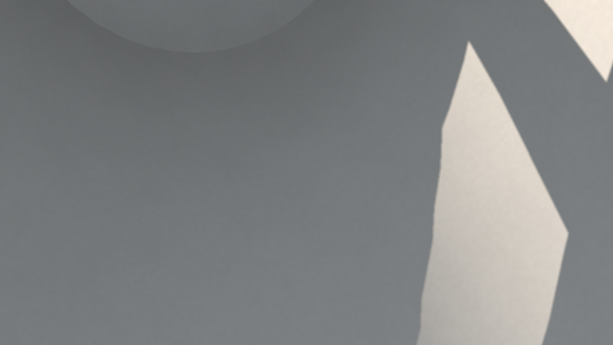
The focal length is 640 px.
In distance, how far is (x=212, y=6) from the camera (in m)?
0.106

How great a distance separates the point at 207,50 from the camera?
0.110 meters

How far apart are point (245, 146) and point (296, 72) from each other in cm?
1.6

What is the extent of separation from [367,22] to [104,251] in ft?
0.169

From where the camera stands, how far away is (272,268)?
8.2cm

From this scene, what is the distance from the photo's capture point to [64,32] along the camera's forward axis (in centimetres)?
9.5

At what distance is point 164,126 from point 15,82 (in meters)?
0.022

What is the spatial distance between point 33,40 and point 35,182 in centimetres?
2.3

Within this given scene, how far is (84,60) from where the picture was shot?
95mm

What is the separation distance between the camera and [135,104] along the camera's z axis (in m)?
0.096

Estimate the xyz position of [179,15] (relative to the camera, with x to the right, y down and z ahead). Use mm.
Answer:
(-21, -25, 105)

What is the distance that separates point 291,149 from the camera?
9.4 centimetres

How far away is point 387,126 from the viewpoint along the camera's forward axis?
8.9cm

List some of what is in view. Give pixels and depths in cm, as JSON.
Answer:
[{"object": "cup", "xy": [291, 185], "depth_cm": 9.0}]

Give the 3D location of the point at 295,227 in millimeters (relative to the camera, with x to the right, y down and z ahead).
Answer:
(-1, 7, 86)

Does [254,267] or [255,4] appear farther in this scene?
[255,4]
